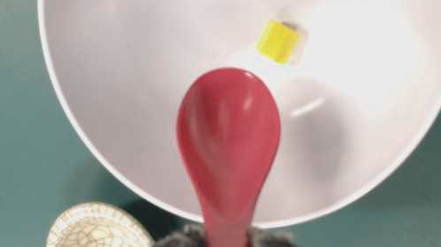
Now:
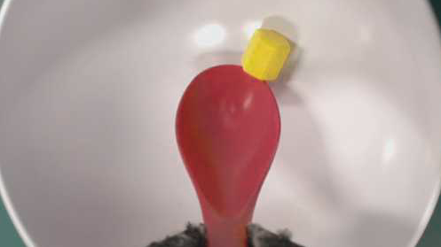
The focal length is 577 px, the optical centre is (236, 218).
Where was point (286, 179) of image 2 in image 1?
[317, 61]
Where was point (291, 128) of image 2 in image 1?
[324, 11]
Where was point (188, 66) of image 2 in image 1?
out of view
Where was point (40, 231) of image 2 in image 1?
[88, 100]
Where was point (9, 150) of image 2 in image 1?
[60, 20]
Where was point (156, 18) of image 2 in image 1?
out of view
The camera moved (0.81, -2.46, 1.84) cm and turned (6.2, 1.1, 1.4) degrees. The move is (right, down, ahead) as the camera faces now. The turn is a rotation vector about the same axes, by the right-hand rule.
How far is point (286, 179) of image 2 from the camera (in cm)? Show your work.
Same point in image 1: (317, 61)
Lens distortion: small
With the camera's turn undone = (317, 61) rotated by (-6.2, -1.1, -1.4) degrees = (301, 125)
Disparity in y = 125 − 179 = -54 px
Pixels from centre = 125 − 218 = -93 px
Depth = (focal length × move down − pixels from centre × move ahead) ÷ disparity = (577 × (-2.46) − (-93) × 1.84) ÷ (-54) = (-1419.42 − (-171.12)) ÷ (-54) = -1248.3 ÷ (-54) = 23.1 cm
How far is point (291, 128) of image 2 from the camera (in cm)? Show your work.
Same point in image 1: (324, 11)
Lens distortion: small
With the camera's turn undone = (324, 11) rotated by (-6.2, -1.1, -1.4) degrees = (306, 78)
Disparity in y = 78 − 128 = -50 px
Pixels from centre = 78 − 218 = -140 px
Depth = (focal length × move down − pixels from centre × move ahead) ÷ disparity = (577 × (-2.46) − (-140) × 1.84) ÷ (-50) = (-1419.42 − (-257.6)) ÷ (-50) = -1161.82 ÷ (-50) = 23.2 cm
